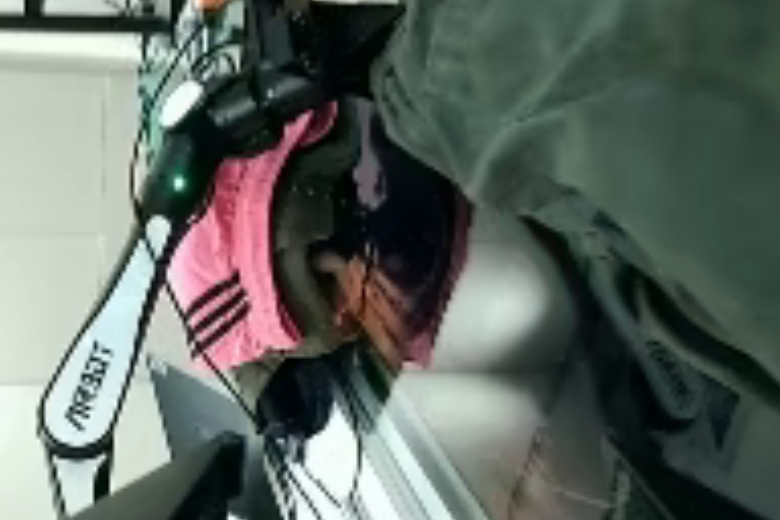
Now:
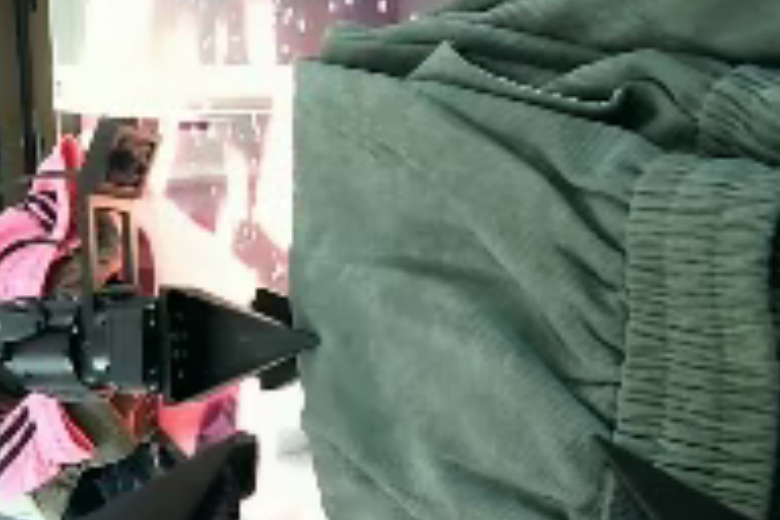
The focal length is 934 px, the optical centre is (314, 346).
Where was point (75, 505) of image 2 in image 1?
[274, 395]
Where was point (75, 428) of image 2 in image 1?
[287, 316]
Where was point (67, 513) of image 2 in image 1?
[263, 400]
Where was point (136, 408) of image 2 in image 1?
[348, 307]
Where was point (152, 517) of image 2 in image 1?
on the gripper
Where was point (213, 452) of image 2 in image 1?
on the gripper
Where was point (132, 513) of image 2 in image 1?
on the gripper
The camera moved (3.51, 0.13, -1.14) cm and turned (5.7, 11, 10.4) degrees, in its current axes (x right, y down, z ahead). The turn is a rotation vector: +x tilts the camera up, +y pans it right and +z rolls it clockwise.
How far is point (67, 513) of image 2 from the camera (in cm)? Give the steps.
In image 1: (263, 400)
Lens distortion: small
With the camera's turn undone = (263, 400) rotated by (-5.7, -11, -10.4) degrees = (98, 522)
Parallax in x = 98 − 67 = 31 px
Pixels from centre = 98 − 314 = -216 px
Depth = (focal length × move right − pixels from centre × move ahead) / parallax = (934 × 3.51 − (-216) × (-1.14)) / 31 = (3278.34 − 246.24) / 31 = 3032.1 / 31 = 97.8 cm
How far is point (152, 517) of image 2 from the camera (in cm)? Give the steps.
In image 1: it moves with the camera, so can't triangulate
Depth ≈ 13.0 cm
